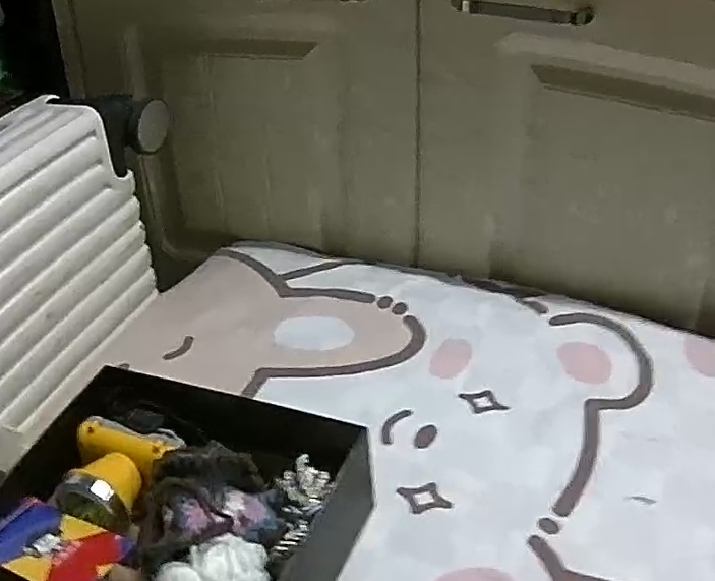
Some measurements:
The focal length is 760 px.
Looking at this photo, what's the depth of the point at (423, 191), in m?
~0.659m
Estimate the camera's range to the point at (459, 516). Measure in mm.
~455mm
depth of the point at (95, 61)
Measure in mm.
~708mm
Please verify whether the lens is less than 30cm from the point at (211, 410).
nope
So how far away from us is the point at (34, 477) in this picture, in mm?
~438mm
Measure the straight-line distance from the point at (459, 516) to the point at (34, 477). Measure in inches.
~10.7in
